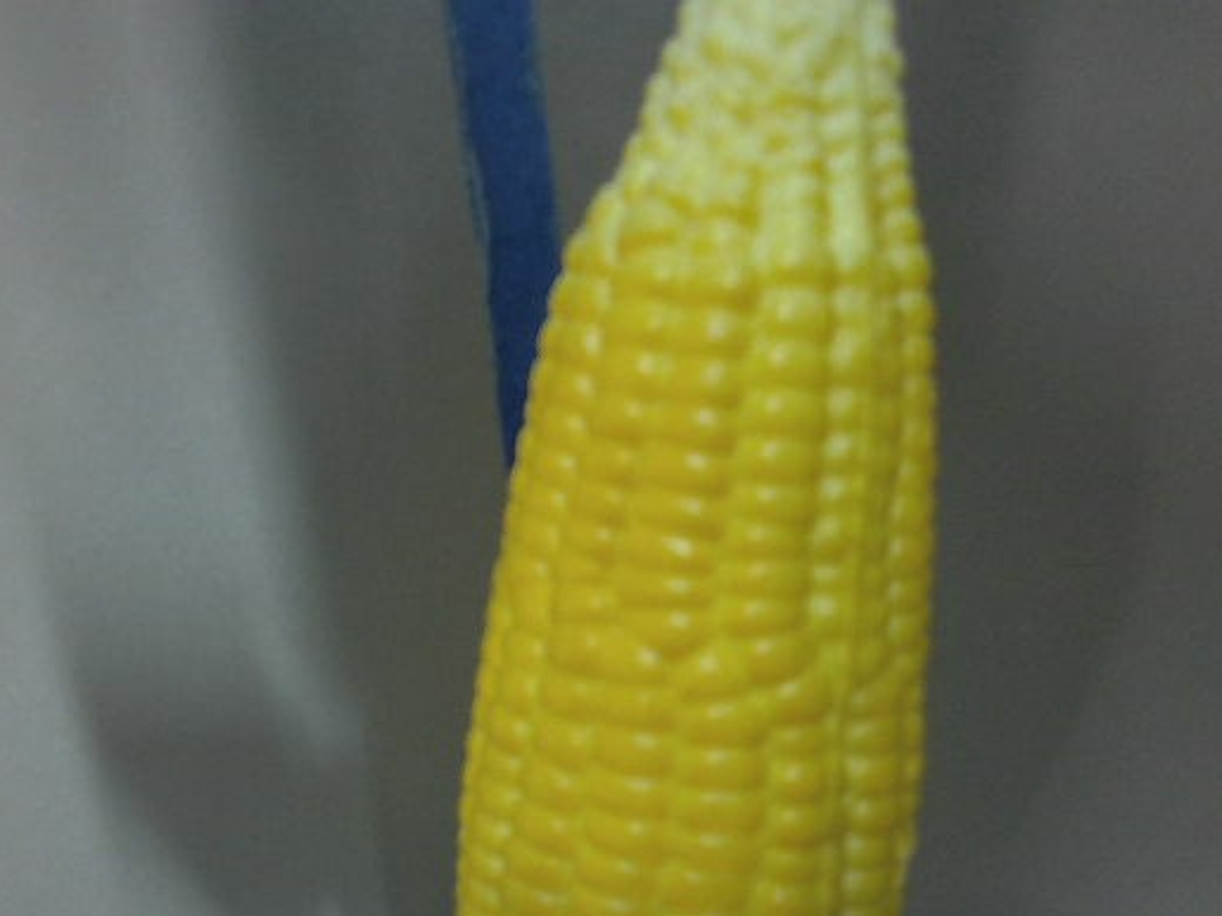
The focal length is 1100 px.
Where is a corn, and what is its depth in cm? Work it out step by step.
Pixel: (694, 770)
Edge pixels: (499, 560), (928, 580)
Span in pixels = √((928 − 499)² + (580 − 560)²) = 429 px
True span ≈ 3.9 cm
Distance from the camera = focal length × true span ÷ span in pixels = 1100 × 3.9 ÷ 429 = 10.0 cm
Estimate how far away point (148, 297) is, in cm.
13.5
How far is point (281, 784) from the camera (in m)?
0.151
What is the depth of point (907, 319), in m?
0.094
